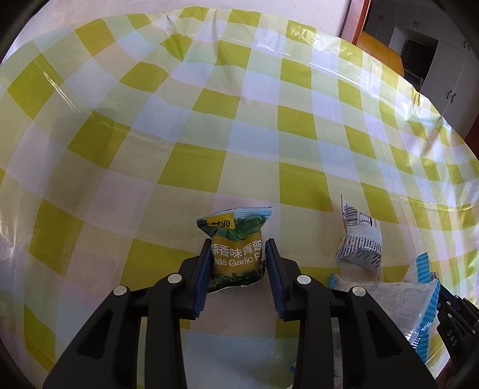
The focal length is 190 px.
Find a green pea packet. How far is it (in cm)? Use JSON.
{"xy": [235, 245], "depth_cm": 11.3}
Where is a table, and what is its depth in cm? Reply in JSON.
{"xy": [210, 120], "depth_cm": 20.7}
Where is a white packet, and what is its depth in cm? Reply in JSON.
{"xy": [361, 239], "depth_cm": 12.2}
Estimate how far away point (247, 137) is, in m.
0.204
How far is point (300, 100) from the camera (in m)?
0.248
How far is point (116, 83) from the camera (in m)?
0.156
